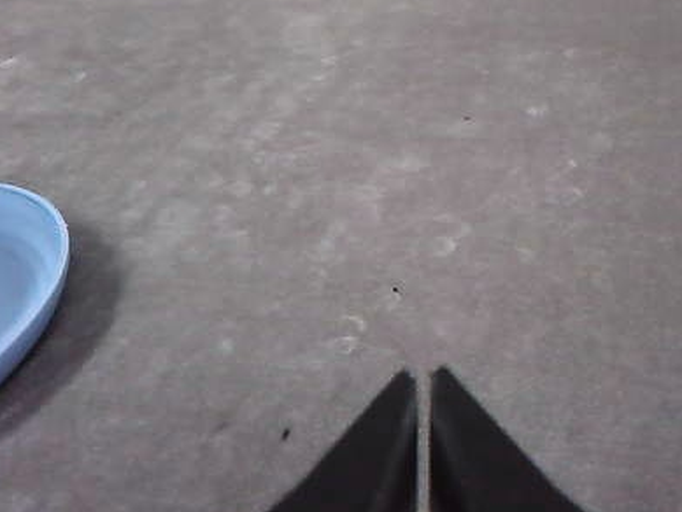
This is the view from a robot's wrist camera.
Measured from the camera, the farther of point (500, 497) and point (323, 30) is point (323, 30).
Seen from the camera, point (376, 362) lies at a depth of 302 millimetres.
The distance of point (500, 497) from point (376, 362) is about 218 millimetres.
Between point (463, 76) and point (316, 433), the one more in the foreground is point (316, 433).
Point (277, 304) is at a depth of 339 millimetres.
The vector from point (323, 30) to point (463, 76) has a length of 148 millimetres.
